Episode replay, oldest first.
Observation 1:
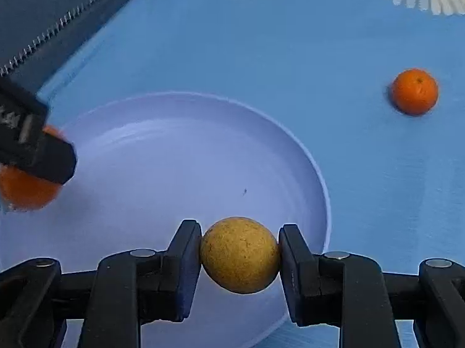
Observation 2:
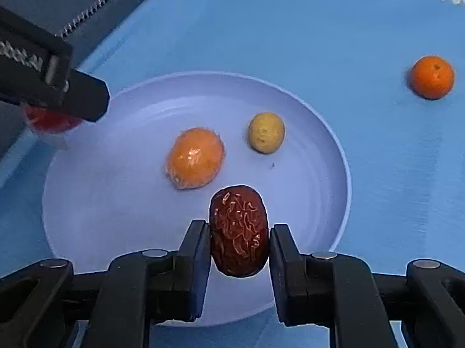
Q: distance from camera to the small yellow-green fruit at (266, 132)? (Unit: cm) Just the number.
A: 32.7
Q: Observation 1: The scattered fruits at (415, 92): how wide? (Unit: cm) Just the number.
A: 3.9
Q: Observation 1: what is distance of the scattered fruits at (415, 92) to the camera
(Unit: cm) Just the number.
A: 35.1
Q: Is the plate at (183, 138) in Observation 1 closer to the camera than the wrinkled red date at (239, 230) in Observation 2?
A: Nope
